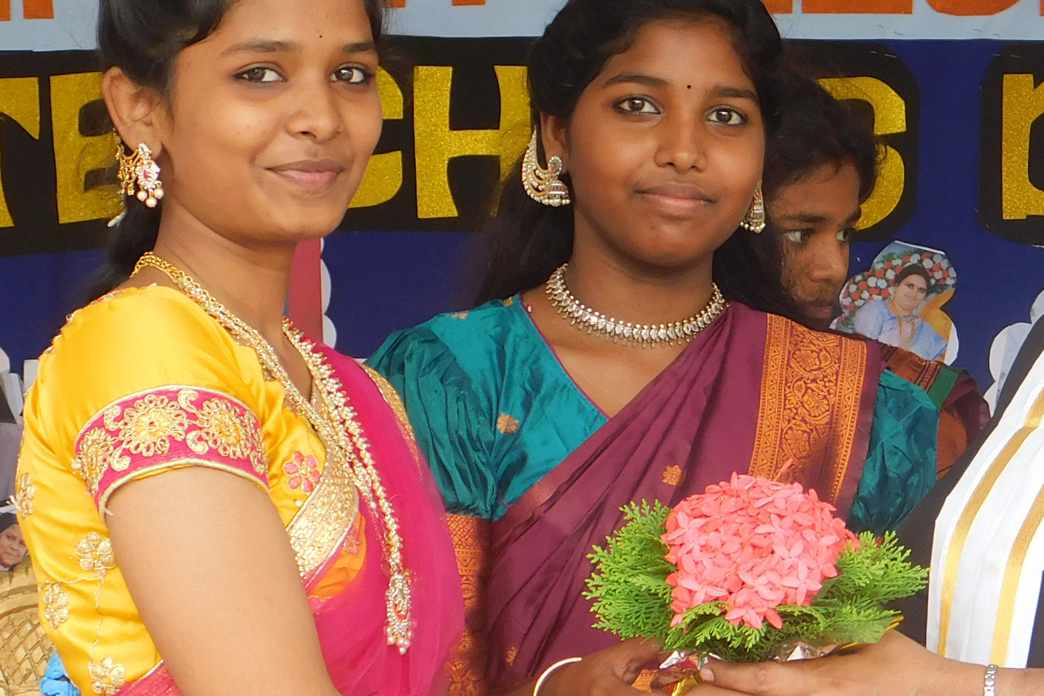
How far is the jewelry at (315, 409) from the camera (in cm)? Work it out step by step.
Opposite edges: (151, 251), (409, 647)
True size ~ 29.2 cm
Size in the image = sqrt((409 - 151)**2 + (647 - 251)**2) = 473 px
Focal length ~ 4770 px
Depth = focal length * true size / size in the image = 4770 * 29.2 / 473 = 294.5 cm
